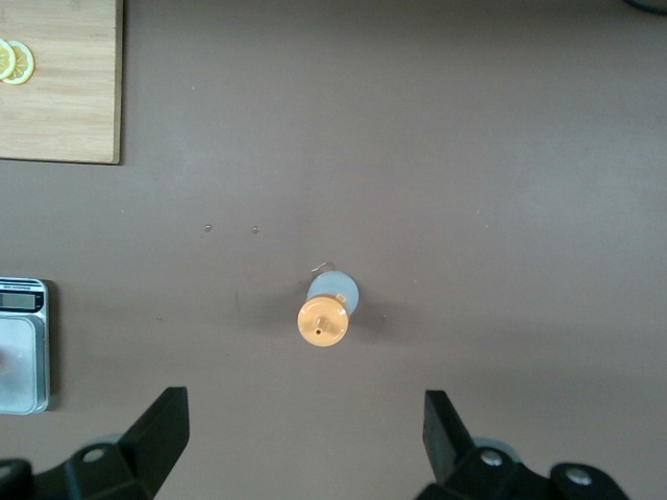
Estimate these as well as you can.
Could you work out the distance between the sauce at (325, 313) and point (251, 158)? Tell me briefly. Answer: About 27.0 cm, straight-line.
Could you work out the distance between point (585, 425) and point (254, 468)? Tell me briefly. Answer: About 48.6 cm, straight-line.
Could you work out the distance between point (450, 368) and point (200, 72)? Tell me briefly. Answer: About 55.2 cm, straight-line.
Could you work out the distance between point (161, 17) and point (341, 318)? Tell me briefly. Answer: About 49.7 cm, straight-line.
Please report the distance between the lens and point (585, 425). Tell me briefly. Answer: That's 57.1 cm.
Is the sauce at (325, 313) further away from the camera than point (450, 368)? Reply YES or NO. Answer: NO.
